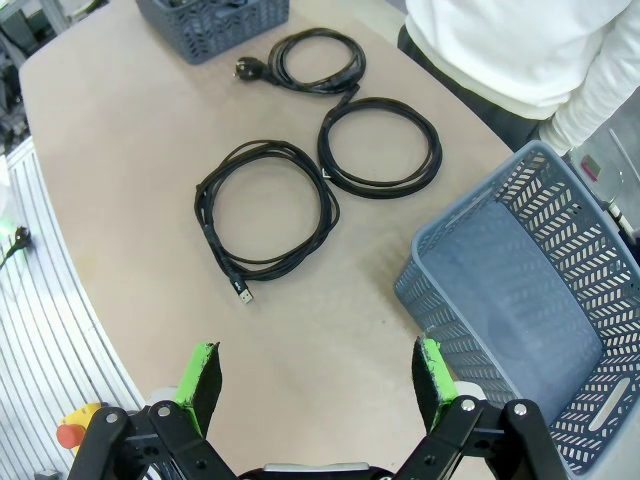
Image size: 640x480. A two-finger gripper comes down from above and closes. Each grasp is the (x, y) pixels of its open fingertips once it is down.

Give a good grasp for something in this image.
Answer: [[202, 251], [227, 234]]

